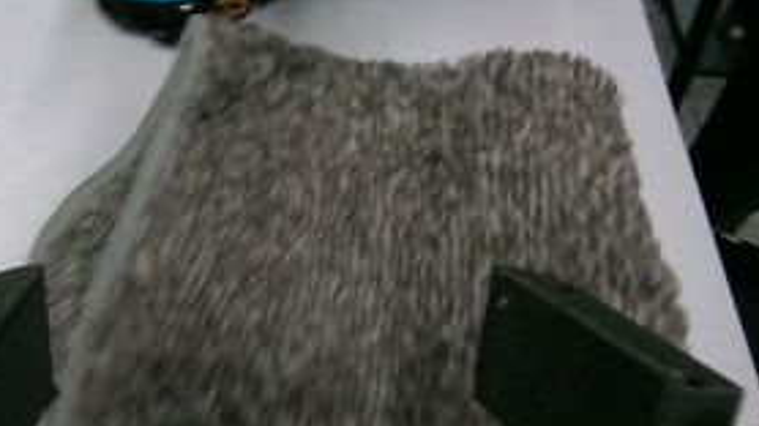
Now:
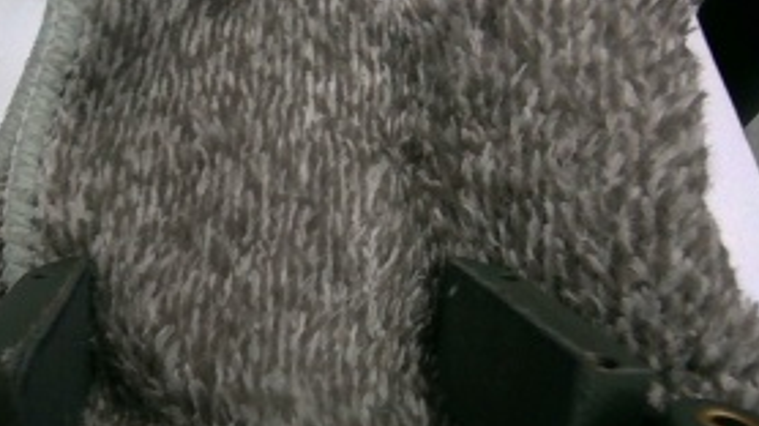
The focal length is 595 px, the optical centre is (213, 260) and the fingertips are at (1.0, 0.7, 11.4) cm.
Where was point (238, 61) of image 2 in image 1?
[305, 108]
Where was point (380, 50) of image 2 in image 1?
[410, 99]
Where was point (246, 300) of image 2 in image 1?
[299, 264]
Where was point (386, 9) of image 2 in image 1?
[414, 74]
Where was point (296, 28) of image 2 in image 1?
[347, 87]
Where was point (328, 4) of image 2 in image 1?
[371, 71]
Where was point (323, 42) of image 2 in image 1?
[366, 96]
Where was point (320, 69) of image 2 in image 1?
[362, 114]
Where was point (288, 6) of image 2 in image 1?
[342, 72]
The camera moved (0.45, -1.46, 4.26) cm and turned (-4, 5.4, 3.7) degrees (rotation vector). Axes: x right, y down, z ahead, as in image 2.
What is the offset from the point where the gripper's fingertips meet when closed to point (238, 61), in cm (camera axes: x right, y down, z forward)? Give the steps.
Same point in image 1: (305, 108)
Lens distortion: small
Corrected for the turn = (305, 108) rotated by (4, -5.4, -3.7) degrees = (238, 61)
Disparity in x = 238 - 238 = 0 px, too small to triangulate
Depth by eye ≈ 10.6 cm
Right of the camera = (x - centre x) · depth / focal length = (238 - 213) · 10.6 / 595 = 0.4 cm
Down from the camera = (y - centre y) · depth / focal length = (61 - 260) · 10.6 / 595 = -3.5 cm
From the fingertips = (right, down, depth) - fingertips = (0.4, -3.5, 10.6) - (1.0, 0.7, 11.4) = (-0.6, -4.2, -0.8) cm
Between the fingers? no
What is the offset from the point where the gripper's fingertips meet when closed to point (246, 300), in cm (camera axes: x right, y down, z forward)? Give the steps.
Same point in image 1: (299, 264)
Lens distortion: small
Corrected for the turn = (299, 264) rotated by (4, -5.4, -3.7) degrees = (241, 219)
Disparity in y = 219 - 300 = -81 px
Pixels from centre = 219 - 260 = -41 px
Depth = (focal length · move down - pixels from centre · move ahead) / disparity = (595 · (-1.46) - (-41) · 4.26) / (-81) = (-868.7 - (-174.66)) / (-81) = -694.04 / (-81) = 8.6 cm
Right of the camera = (x - centre x) · depth / focal length = (246 - 213) · 8.6 / 595 = 0.5 cm
Down from the camera = (y - centre y) · depth / focal length = (300 - 260) · 8.6 / 595 = 0.6 cm
From the fingertips = (right, down, depth) - fingertips = (0.5, 0.6, 8.6) - (1.0, 0.7, 11.4) = (-0.5, -0.1, -2.8) cm
Between the fingers? maybe
